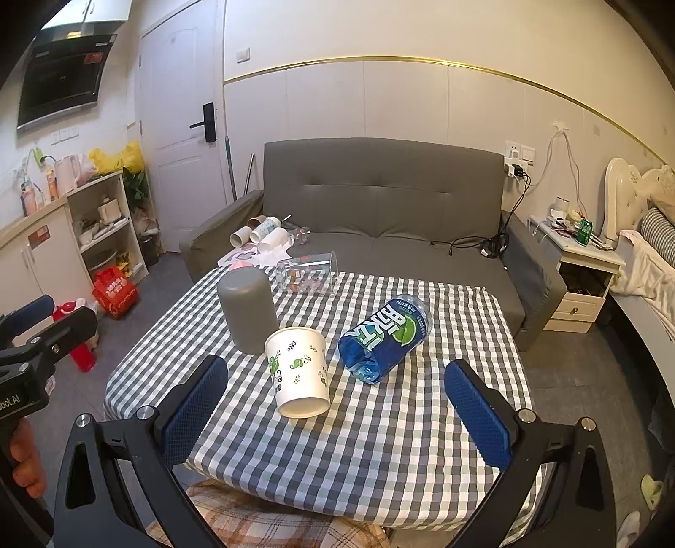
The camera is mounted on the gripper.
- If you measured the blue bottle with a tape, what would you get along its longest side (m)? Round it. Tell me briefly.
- 0.12 m end to end.
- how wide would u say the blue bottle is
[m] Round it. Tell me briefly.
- 0.06 m wide.
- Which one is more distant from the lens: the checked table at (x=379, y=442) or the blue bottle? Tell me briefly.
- The blue bottle, it's more distant.
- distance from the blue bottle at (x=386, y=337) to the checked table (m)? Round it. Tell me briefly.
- The distance is about 0.11 m.
